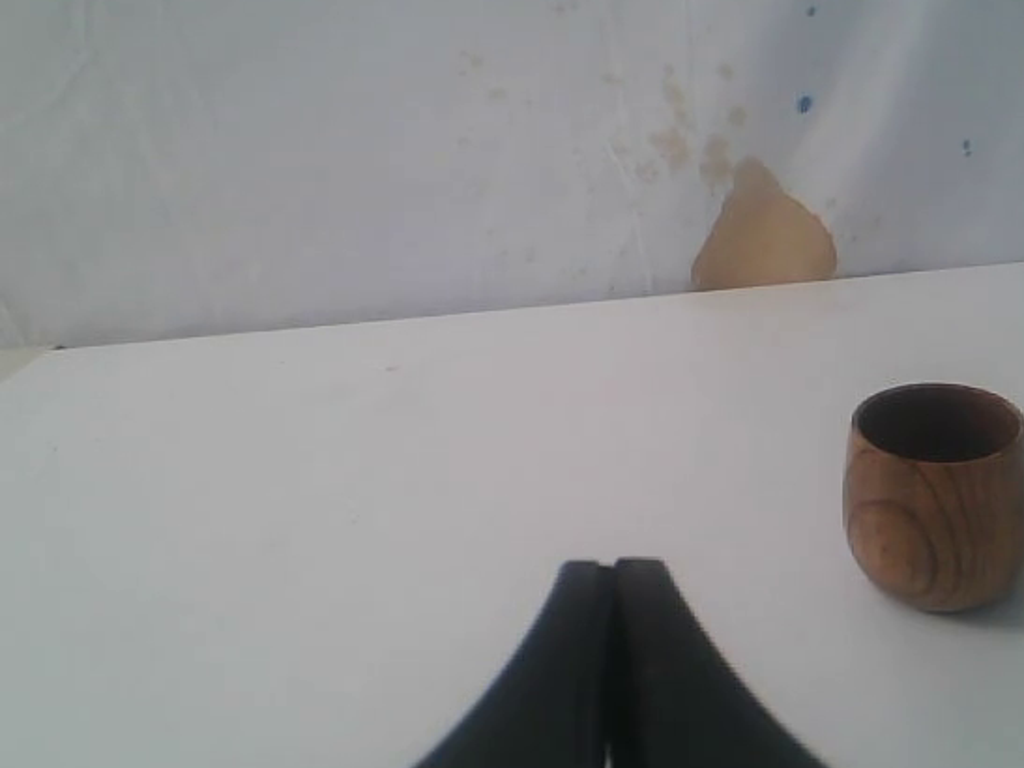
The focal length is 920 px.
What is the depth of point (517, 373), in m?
0.63
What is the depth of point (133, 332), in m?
0.79
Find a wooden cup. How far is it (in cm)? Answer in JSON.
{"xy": [938, 472], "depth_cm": 34.4}
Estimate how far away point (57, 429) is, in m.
0.65
